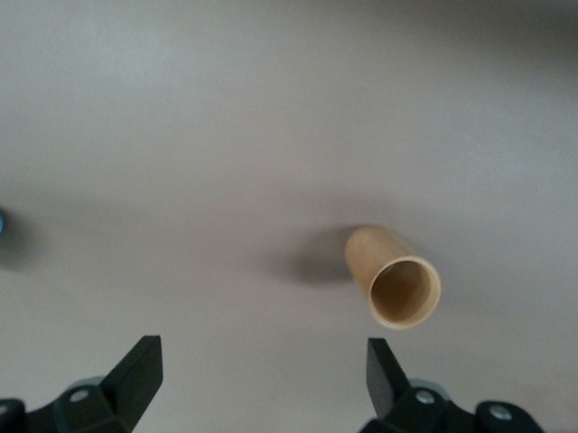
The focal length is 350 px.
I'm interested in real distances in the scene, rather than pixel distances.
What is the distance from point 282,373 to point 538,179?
460 millimetres

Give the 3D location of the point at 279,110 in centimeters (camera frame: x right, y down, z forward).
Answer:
(-1.5, -13.4, 43.3)

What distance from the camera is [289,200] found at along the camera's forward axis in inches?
18.26

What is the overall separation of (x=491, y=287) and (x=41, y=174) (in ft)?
2.093

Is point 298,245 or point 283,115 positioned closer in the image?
point 283,115

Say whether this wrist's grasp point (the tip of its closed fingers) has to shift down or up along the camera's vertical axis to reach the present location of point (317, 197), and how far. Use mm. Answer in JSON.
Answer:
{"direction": "up", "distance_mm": 87}

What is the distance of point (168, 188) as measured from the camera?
0.453 m

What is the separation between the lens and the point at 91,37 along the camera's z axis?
0.403 metres

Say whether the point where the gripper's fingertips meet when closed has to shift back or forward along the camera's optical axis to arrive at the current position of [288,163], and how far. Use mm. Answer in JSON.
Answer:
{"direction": "forward", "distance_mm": 287}

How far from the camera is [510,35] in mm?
422

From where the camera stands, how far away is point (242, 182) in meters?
0.455

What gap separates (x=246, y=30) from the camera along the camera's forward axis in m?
0.408

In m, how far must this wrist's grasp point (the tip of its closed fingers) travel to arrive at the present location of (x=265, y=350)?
0.386

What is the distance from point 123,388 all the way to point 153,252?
0.383 meters

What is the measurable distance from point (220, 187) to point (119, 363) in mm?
346

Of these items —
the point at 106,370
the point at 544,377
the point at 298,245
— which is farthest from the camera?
the point at 544,377

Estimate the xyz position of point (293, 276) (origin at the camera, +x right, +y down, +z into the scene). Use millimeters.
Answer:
(4, 82, 493)

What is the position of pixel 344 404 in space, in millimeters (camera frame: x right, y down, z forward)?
(85, 299, 555)

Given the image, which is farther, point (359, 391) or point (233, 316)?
point (359, 391)

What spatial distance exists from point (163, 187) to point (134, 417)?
0.366 m

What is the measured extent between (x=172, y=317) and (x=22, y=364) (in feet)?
0.781

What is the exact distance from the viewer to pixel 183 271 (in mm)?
484

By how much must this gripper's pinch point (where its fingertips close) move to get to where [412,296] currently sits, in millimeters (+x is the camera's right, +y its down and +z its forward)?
(149, 30, 235)

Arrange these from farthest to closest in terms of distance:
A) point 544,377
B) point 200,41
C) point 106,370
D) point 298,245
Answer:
1. point 544,377
2. point 106,370
3. point 298,245
4. point 200,41

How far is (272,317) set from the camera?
0.508m

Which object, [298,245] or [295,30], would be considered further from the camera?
[298,245]

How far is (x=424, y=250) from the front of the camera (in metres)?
0.490
